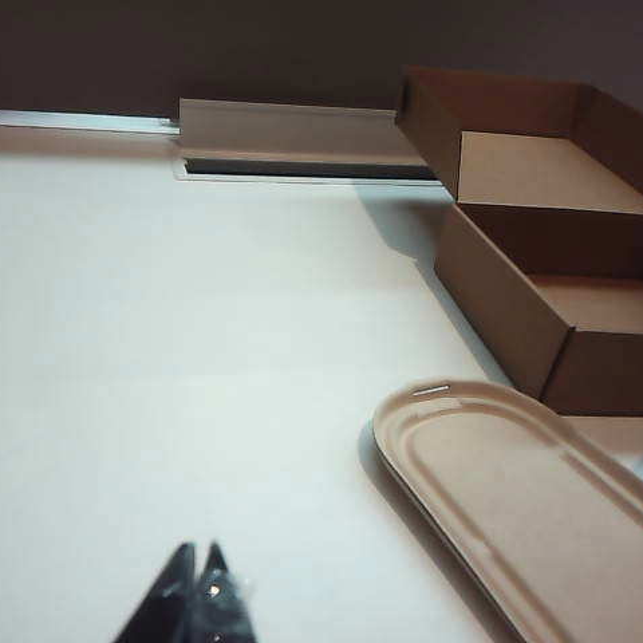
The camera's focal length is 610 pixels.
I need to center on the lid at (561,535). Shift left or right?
right
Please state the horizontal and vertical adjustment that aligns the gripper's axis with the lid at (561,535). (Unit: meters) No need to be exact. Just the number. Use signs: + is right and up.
[0.15, -0.15]
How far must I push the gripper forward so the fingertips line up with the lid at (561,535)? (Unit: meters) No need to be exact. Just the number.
0.15
